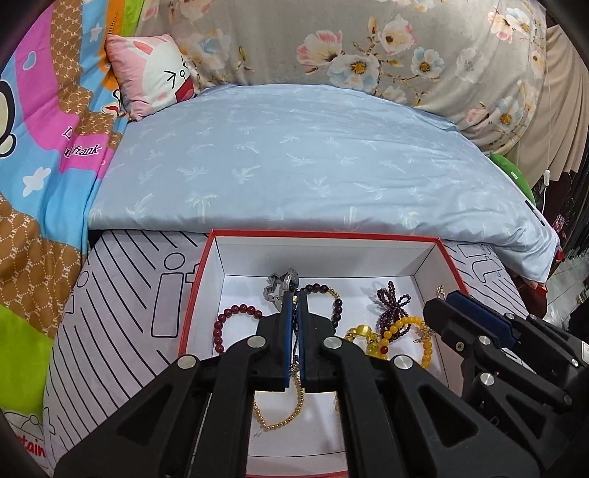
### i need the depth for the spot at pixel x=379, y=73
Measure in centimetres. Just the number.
72.6

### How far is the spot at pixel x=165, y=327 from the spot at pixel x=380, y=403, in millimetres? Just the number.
199

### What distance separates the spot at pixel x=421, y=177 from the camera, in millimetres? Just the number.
369

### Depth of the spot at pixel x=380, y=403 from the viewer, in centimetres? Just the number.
4.7

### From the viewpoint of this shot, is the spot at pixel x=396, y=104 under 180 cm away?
Yes.

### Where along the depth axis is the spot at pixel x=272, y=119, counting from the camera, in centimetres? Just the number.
49.0

